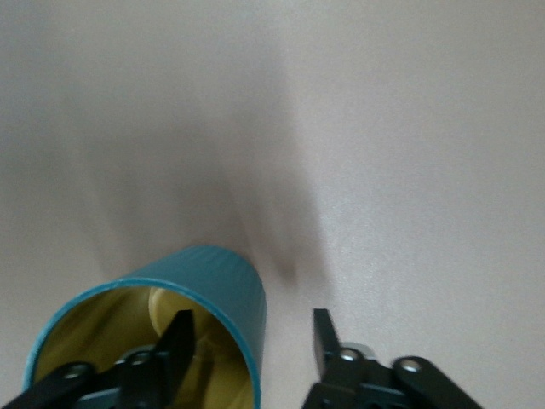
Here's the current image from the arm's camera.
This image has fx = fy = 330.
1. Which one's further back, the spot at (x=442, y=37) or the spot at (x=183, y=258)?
the spot at (x=442, y=37)
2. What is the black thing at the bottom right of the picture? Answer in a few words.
A gripper finger
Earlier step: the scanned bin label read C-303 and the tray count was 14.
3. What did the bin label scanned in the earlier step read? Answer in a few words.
C-303
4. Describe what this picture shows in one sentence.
A blue cup with a yellow inside lies on its side on a plain, pale surface, with black gripper fingers at the bottom edge of the view.
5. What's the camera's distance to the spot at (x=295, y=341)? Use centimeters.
20.7 centimetres
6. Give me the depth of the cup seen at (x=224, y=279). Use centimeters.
14.9 centimetres
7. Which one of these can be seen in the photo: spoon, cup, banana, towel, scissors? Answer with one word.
Cup
